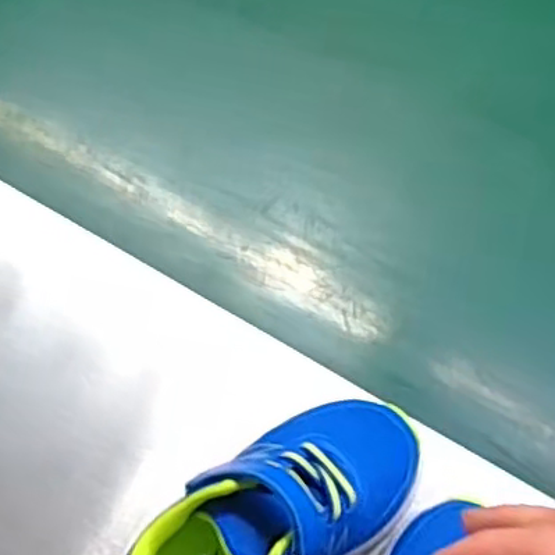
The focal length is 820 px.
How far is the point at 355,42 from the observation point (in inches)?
25.12

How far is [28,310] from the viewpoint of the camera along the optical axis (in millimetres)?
461

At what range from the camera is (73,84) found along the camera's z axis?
59.1 cm

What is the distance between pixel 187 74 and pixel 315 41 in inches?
4.11

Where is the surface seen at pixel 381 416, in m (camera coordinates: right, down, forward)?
(0.051, 0.069, 0.409)

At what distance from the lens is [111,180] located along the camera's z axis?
534 mm

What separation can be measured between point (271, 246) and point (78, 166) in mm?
140

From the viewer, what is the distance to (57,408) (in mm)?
443

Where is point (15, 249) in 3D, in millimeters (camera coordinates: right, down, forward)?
(-158, -17, 481)

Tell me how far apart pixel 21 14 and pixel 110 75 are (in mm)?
97

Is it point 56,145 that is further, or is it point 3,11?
point 3,11

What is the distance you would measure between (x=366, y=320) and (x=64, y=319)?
0.180 m

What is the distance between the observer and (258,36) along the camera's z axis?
62.9 centimetres

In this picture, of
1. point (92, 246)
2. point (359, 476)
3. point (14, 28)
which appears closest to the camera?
point (359, 476)

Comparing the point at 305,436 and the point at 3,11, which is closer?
the point at 305,436

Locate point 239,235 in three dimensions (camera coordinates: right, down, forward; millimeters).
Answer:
(-25, -27, 522)

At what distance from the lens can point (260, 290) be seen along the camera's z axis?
1.650 feet

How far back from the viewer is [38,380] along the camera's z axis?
0.444 meters

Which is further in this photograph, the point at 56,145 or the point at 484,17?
the point at 484,17

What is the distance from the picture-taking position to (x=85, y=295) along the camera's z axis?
1.562ft

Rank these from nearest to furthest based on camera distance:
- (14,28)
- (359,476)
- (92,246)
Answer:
(359,476) < (92,246) < (14,28)

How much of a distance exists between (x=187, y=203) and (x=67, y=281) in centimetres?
10.0

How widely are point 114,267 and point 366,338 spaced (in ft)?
0.521
